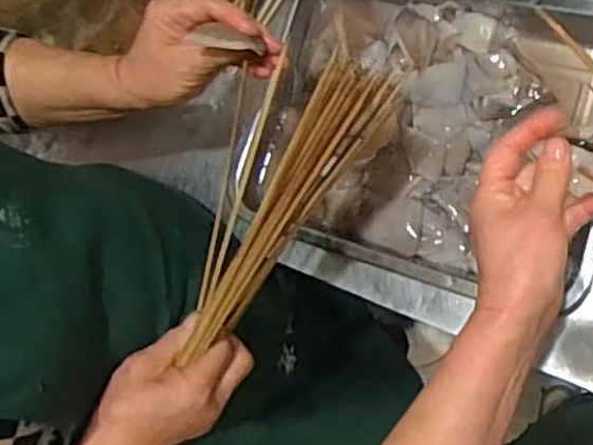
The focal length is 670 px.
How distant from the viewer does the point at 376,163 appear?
0.59 metres

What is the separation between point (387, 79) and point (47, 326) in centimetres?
33.1

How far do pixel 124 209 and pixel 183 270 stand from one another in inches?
2.78

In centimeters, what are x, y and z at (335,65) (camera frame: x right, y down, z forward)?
(4.0, -15.2, 65.3)

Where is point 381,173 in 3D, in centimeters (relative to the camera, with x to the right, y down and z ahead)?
(7.7, -4.4, 59.0)

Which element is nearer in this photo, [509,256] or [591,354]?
[509,256]

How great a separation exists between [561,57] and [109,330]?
1.369 feet

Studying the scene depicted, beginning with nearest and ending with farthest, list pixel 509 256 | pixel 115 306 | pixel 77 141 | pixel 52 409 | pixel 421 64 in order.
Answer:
1. pixel 509 256
2. pixel 52 409
3. pixel 115 306
4. pixel 421 64
5. pixel 77 141

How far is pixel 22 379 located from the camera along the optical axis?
463 mm

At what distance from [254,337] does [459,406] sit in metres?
0.31

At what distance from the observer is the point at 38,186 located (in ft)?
1.78

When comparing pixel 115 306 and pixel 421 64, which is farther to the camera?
pixel 421 64

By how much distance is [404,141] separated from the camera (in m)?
0.58

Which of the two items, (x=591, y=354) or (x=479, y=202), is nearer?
(x=479, y=202)

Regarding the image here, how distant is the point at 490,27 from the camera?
0.57 meters

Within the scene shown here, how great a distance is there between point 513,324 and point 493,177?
0.318 feet

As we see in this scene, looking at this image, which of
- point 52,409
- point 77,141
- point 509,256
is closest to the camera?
point 509,256

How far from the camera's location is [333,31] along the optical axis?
2.152 feet

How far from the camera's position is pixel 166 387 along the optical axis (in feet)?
1.71

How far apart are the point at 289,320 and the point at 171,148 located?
0.708 feet

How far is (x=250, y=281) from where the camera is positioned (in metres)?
0.57

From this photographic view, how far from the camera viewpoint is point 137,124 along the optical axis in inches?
29.67

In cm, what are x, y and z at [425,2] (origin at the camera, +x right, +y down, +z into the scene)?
(11.8, -20.1, 59.8)
